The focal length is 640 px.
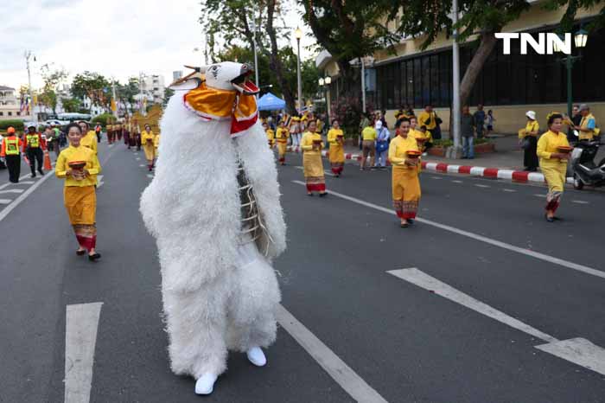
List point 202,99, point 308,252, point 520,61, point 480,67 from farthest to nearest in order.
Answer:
point 520,61
point 480,67
point 308,252
point 202,99

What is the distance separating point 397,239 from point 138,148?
34.3m

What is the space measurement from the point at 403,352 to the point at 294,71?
2543 inches

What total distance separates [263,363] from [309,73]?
251 ft

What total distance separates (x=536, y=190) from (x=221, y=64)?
11184 mm

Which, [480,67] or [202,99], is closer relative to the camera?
[202,99]

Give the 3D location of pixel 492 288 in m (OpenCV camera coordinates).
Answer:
(1.88, 0.86, 6.31)

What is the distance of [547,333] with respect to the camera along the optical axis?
197 inches

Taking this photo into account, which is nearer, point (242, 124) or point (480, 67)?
point (242, 124)

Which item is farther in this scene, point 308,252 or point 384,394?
point 308,252

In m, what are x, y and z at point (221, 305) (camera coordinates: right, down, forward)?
(-0.52, 0.66, 4.07)

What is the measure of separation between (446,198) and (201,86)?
9.59m

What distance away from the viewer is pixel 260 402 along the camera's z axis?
12.8ft

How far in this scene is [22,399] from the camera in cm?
405

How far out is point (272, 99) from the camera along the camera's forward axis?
36.7 m

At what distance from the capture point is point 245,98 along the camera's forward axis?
407 centimetres

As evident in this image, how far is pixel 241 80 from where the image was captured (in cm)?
397

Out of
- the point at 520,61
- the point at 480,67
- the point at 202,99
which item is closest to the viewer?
the point at 202,99

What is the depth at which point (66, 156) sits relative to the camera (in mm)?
8062

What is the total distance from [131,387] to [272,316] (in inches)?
40.6

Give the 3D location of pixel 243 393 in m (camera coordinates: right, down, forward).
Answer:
(-0.38, 1.21, 4.04)

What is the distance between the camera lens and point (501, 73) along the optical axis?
32.2 meters

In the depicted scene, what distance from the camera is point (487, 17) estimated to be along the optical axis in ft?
60.0
